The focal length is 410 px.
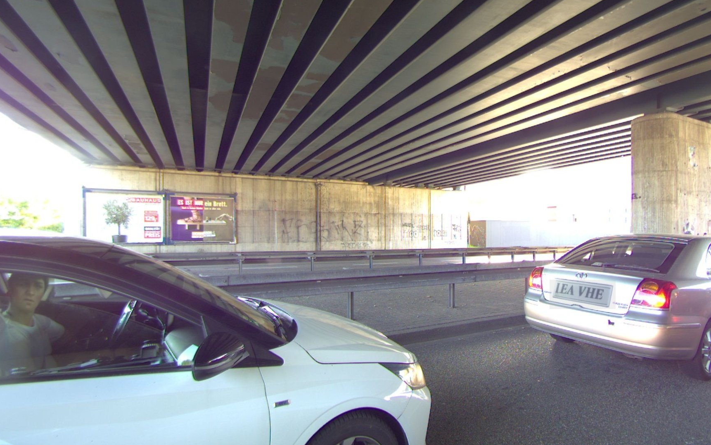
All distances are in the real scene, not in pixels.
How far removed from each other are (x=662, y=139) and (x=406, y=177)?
822 inches

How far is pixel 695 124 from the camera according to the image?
12750mm

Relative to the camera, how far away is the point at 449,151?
915 inches

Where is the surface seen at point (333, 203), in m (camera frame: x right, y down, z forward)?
(-1.50, -1.28, 28.31)

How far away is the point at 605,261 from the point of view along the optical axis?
169 inches

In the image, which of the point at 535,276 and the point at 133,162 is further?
the point at 133,162

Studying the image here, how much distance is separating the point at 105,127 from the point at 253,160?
7354 millimetres

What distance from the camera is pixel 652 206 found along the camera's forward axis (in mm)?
11968

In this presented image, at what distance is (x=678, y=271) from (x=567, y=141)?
51.7 feet

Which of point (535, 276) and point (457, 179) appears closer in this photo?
point (535, 276)

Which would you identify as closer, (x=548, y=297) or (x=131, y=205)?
(x=548, y=297)

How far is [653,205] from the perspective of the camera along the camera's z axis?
1195cm

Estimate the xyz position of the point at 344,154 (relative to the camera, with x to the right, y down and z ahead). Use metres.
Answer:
(-0.55, -3.36, 21.02)

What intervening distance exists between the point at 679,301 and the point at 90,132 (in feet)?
62.1

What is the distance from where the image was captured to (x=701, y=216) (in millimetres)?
12944

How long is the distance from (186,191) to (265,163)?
15.6ft

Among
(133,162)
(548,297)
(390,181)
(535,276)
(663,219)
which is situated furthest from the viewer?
(390,181)

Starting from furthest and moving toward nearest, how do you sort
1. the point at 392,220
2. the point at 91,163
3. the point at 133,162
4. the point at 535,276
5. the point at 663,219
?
the point at 392,220
the point at 133,162
the point at 91,163
the point at 663,219
the point at 535,276

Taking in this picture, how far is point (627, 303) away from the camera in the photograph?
3888mm

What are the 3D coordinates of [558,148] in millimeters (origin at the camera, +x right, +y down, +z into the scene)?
(9853, -3462, 19580)

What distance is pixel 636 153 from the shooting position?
12.3 metres

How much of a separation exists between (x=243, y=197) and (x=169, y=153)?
4.73 metres

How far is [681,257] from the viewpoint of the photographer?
4245 mm
